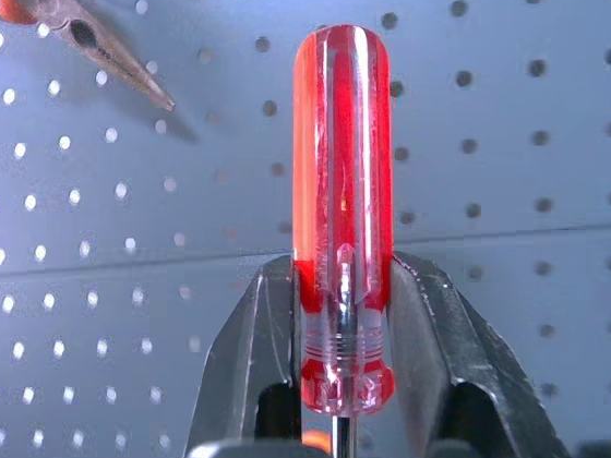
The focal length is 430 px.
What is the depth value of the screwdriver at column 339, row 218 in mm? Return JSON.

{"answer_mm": 98}

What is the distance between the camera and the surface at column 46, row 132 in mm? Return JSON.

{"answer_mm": 197}

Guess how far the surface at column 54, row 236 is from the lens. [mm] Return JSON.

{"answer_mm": 207}

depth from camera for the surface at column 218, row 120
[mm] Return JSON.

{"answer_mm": 185}

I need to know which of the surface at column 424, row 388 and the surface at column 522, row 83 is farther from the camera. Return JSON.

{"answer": "surface at column 522, row 83"}

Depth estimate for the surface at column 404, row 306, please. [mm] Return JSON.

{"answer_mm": 90}

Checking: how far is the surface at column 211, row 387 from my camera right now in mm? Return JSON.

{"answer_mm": 65}

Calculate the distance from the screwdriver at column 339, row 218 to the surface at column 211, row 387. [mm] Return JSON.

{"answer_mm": 48}

